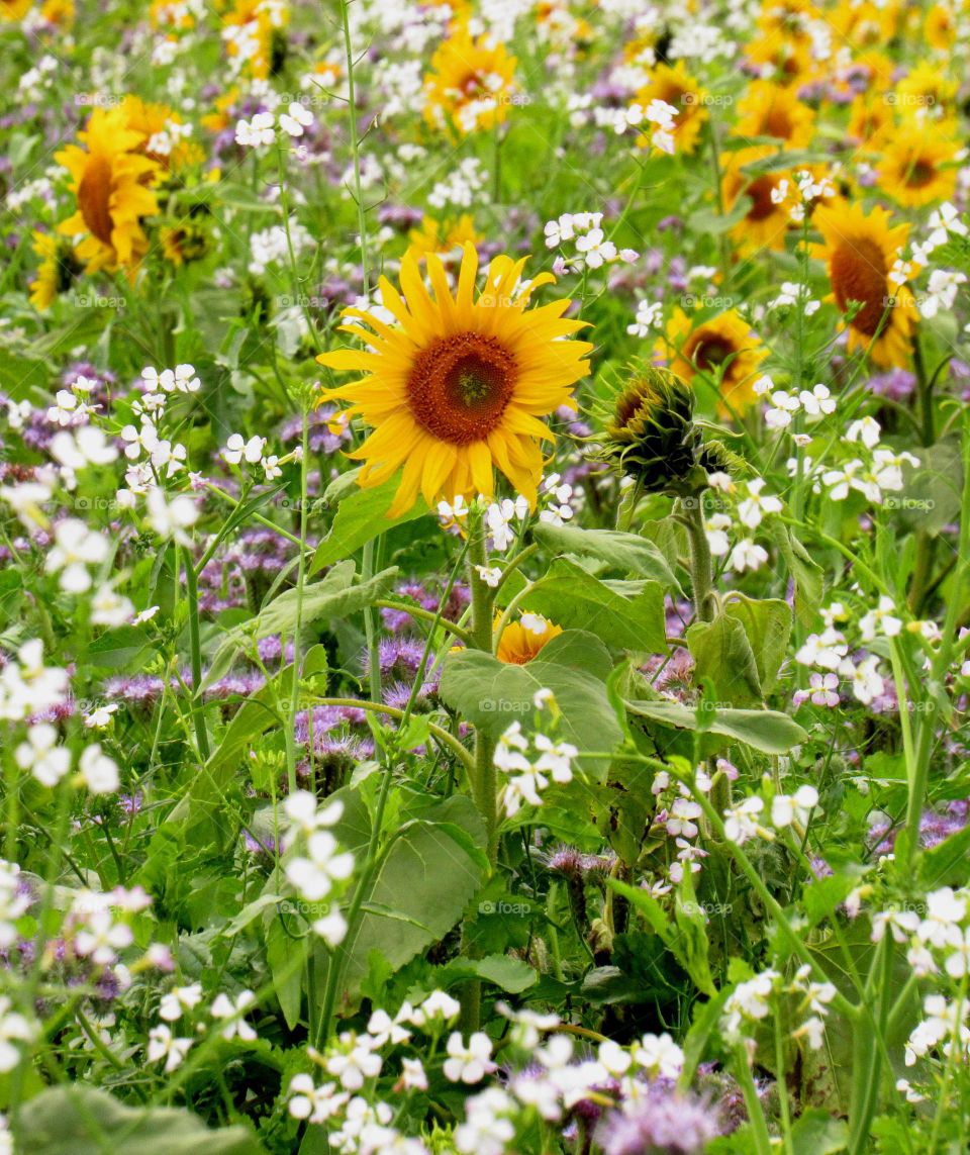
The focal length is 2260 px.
1. How much distance separates the camera from the sunflower bud at (659, 435), in centimeters?
138
2. how far the large green leaf at (419, 889) from the sunflower bud at (659, 435)
[centimeters]
32
3. Tell me how far into the scene the surface at (471, 320) sits, measured from the camera. [centimeters]
134
4. If I'm looking through this camera, how far away is the large green leaf at (419, 889), in centimeters?
127
5. How far from the camera would you say the sunflower center disc at (461, 387) is, in centimeters?
135
